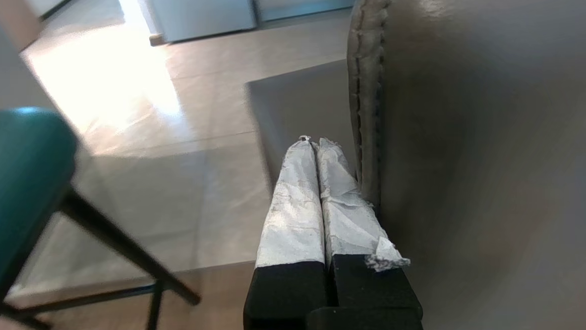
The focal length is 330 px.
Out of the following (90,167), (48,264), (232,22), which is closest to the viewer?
(48,264)

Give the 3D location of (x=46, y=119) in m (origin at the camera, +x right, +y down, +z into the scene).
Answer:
(-0.329, -0.061, 0.424)

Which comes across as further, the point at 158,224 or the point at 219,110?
the point at 219,110

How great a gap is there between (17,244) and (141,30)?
268.9 centimetres

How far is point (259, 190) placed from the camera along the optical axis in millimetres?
1165

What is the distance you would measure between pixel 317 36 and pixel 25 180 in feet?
6.509

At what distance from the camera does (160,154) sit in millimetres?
1377

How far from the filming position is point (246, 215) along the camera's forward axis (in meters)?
1.090

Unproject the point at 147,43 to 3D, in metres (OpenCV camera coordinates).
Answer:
(-1.071, -0.892, 2.361)

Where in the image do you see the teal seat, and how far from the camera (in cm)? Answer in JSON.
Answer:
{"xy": [7, 183], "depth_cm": 34.0}

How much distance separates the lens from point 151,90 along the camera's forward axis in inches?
71.14

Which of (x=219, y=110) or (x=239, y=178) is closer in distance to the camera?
(x=239, y=178)

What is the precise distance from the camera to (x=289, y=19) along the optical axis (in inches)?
92.90

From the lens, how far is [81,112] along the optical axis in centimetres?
172.4

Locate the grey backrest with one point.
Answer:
(466,159)

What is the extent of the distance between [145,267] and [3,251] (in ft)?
1.224

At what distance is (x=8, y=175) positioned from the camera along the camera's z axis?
1.139 feet

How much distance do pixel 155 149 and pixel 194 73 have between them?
2.234 ft

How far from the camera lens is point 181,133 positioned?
58.01 inches
